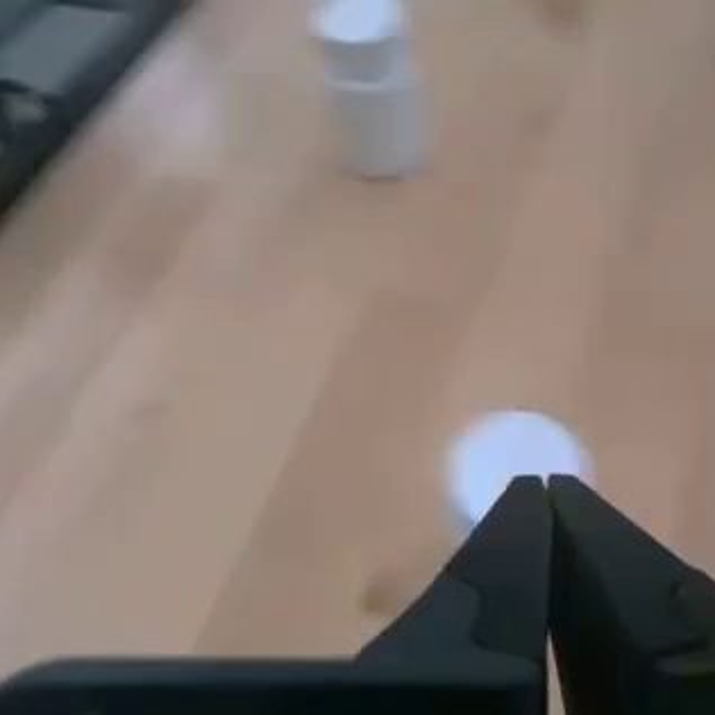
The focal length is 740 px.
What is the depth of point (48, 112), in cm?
37.6
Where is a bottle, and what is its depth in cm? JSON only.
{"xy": [371, 76], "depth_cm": 29.9}
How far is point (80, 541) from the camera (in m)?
0.261
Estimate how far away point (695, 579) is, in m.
0.074
